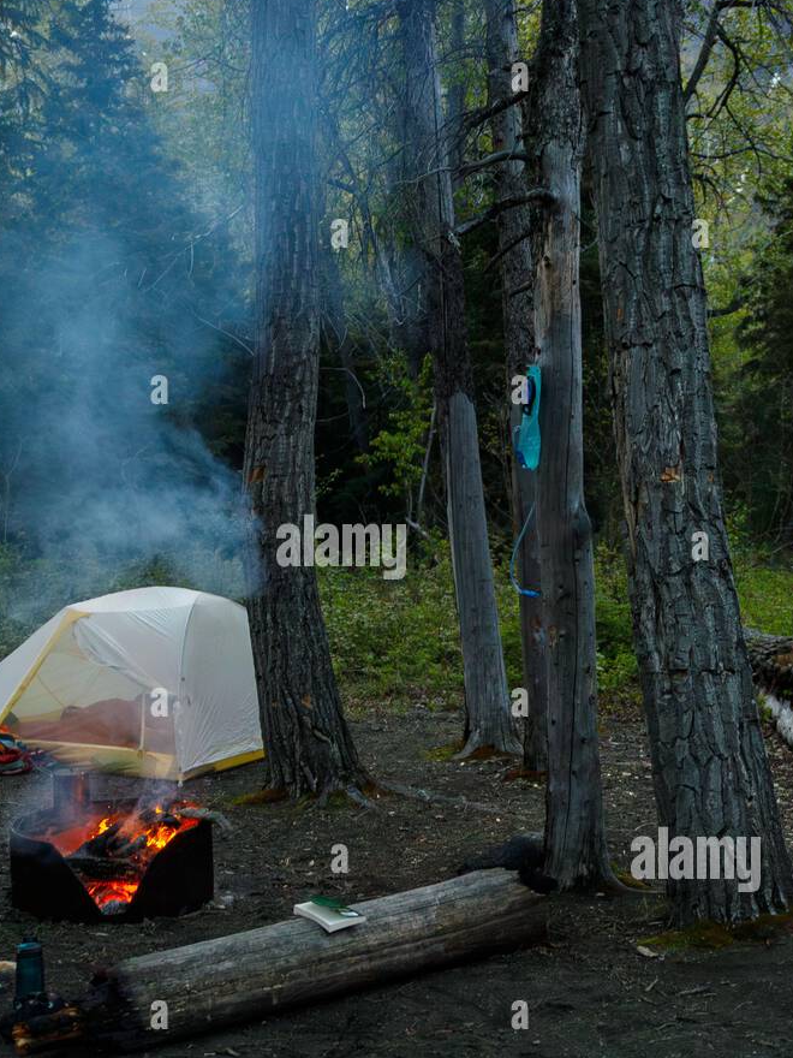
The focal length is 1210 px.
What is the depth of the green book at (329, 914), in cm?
564.8
